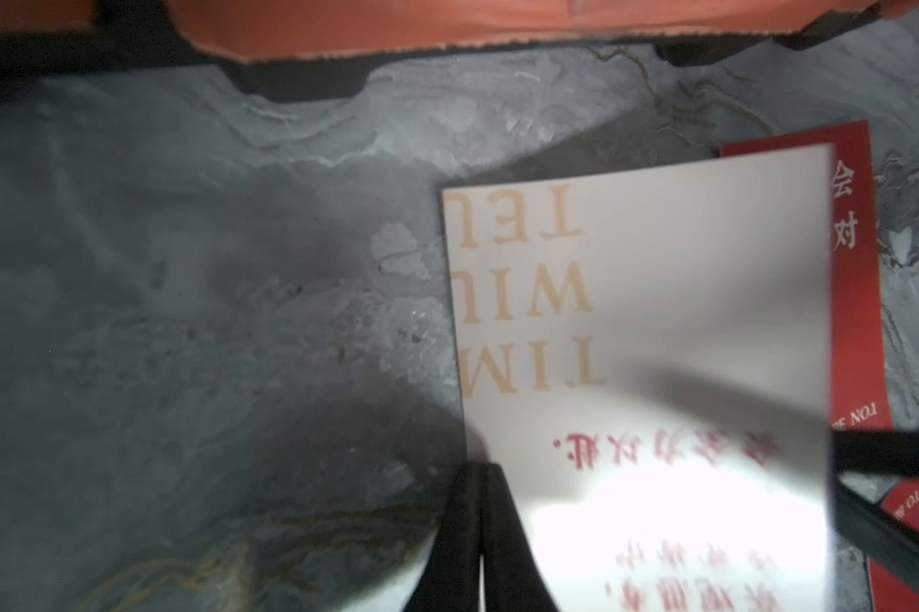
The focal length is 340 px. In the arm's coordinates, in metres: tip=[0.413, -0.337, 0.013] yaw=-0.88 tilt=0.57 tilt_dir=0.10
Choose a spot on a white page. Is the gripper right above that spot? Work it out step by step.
White page: at (647, 417)
Going straight down, the gripper lands at: (482, 481)
Error right in the picture ≈ 0.042 m
Error up in the picture ≈ 0.018 m
Picture right, in the arm's axes = (cos(yaw), sin(yaw)) = (cos(-0.88), sin(-0.88)) = (0.637, -0.771)
Picture up, in the arm's axes = (-sin(yaw), cos(yaw)) = (0.771, 0.637)
Move = error right * picture right + error up * picture up = 0.042 * (0.637, -0.771) + 0.018 * (0.771, 0.637) = (0.041, -0.021) m
Goal = tip + move = (0.413, -0.337) + (0.041, -0.021) = (0.454, -0.358) m
Distance to move = sqrt(0.041^2 + (-0.021)^2) = 0.046 m
Lined up (within 0.02 m)? 0.046 >= 0.02, so no
